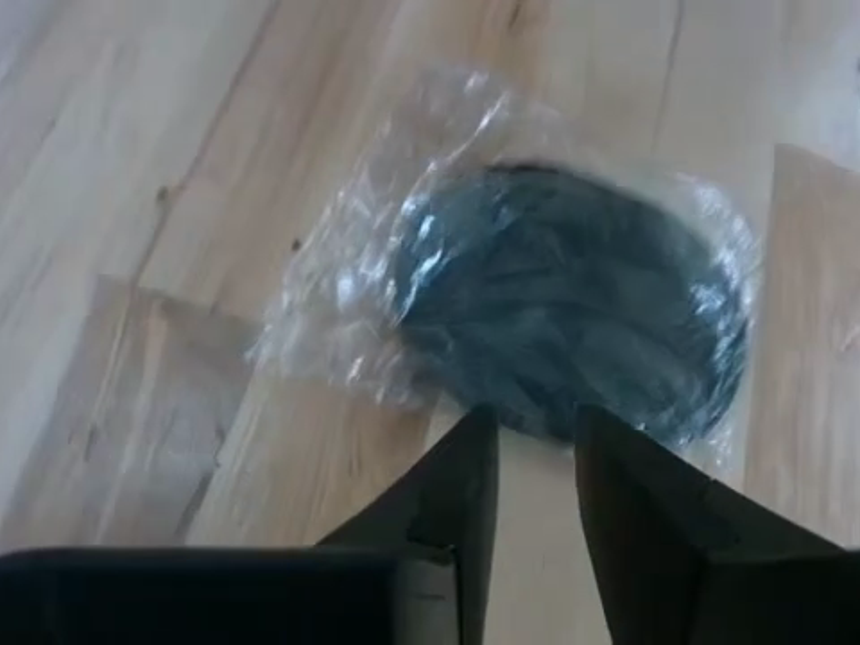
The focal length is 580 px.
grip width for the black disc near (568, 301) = 4 inches.
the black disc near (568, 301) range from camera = 6 inches.
